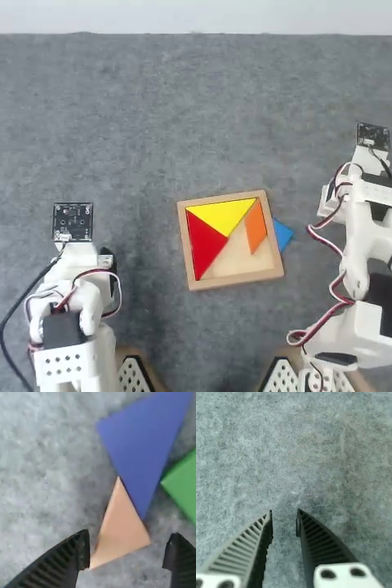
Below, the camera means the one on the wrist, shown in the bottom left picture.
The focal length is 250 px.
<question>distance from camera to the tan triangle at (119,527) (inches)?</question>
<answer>About 4.8 inches.</answer>
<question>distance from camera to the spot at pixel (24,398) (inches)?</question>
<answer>About 4.6 inches.</answer>
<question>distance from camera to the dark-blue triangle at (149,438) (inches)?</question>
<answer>About 4.4 inches.</answer>
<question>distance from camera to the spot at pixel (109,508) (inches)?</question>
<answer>About 4.7 inches.</answer>
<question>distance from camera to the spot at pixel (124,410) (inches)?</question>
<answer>About 4.3 inches.</answer>
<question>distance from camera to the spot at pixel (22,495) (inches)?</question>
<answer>About 5.0 inches.</answer>
